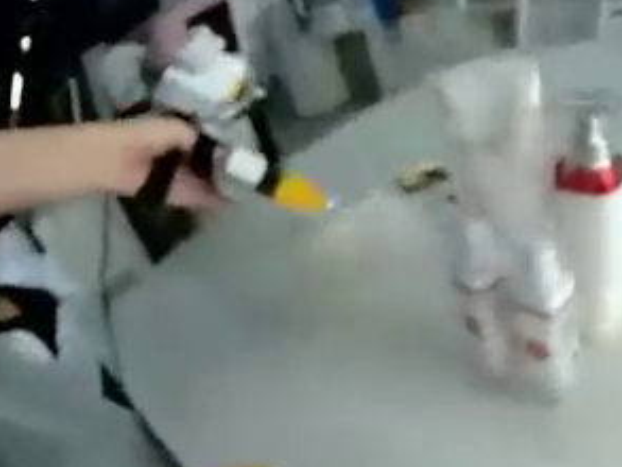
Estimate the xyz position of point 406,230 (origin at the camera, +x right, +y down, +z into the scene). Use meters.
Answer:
(0.100, -0.003, 0.465)

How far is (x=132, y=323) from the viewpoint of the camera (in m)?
0.559

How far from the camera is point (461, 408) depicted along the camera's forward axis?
25.9cm

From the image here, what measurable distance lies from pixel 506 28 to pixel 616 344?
2.647m

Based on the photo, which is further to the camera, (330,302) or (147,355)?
(147,355)

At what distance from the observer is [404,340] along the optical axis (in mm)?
333

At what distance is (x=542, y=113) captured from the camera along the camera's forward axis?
215mm

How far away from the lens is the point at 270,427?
318 millimetres

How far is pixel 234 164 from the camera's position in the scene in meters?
0.363

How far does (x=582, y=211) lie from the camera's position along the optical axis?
0.677ft

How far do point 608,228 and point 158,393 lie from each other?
1.348 ft

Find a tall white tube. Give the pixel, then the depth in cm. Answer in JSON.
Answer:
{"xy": [487, 149], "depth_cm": 24.4}

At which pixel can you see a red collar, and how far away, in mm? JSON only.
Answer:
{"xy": [591, 177], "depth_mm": 198}

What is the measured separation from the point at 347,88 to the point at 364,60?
1.159 ft

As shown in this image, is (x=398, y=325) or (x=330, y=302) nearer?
(x=398, y=325)

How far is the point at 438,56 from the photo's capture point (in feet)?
8.877

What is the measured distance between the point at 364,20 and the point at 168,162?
124.04 inches

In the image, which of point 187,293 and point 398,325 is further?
point 187,293

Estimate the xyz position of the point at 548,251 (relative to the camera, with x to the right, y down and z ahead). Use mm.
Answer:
(108, 7, 186)
